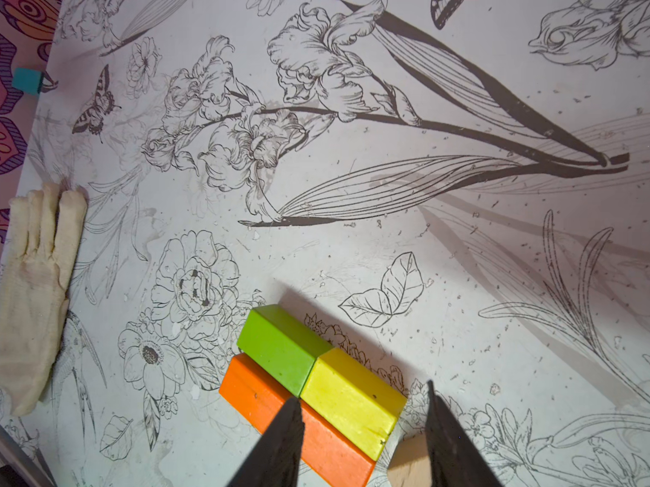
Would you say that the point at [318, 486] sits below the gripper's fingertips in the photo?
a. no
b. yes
b
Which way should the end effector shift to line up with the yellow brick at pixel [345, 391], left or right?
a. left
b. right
a
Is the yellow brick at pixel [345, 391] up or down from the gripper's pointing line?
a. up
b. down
b
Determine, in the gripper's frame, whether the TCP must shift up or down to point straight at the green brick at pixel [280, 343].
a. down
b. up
a
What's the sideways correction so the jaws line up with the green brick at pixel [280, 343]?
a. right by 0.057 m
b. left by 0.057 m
b
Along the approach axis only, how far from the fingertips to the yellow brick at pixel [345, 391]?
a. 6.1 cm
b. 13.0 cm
a
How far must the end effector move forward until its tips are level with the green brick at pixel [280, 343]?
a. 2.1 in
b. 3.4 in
b
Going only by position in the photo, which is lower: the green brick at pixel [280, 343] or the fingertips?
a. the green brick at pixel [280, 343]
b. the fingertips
b
